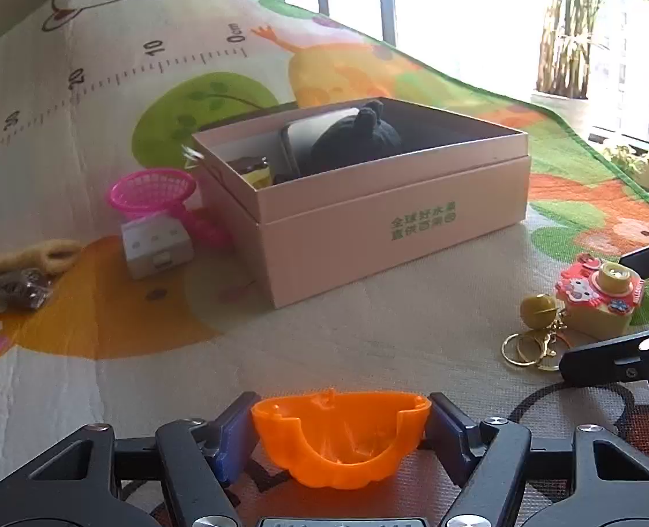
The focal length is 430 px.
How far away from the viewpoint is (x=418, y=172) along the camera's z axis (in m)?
0.239

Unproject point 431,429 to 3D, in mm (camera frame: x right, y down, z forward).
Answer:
(31, 48, 117)

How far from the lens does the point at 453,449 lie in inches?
3.84

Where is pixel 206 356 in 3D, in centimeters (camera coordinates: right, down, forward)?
(-6.0, 4.6, 20.9)

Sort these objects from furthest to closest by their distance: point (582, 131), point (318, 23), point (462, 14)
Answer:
1. point (462, 14)
2. point (582, 131)
3. point (318, 23)

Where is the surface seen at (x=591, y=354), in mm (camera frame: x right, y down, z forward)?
(110, 36, 150)

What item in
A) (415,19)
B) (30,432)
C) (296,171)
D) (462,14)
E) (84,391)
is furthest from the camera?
(415,19)

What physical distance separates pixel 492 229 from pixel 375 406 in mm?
194

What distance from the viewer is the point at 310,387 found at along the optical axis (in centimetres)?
18.5

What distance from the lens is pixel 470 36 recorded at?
2.160 metres

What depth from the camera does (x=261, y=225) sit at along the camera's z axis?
0.209 meters

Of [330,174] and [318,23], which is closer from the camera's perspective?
[330,174]

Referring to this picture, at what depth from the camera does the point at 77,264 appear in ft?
1.054

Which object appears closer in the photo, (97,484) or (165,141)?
(97,484)

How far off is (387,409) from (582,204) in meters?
0.299

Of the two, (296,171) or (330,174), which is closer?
(330,174)

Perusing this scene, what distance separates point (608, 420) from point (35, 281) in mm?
354

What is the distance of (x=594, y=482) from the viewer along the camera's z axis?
0.060m

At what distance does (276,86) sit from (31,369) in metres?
0.385

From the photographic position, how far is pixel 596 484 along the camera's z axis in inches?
2.36

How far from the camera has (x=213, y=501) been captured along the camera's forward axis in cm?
6.6

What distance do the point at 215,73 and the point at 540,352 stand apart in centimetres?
43.4

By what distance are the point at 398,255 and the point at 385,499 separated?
153 mm
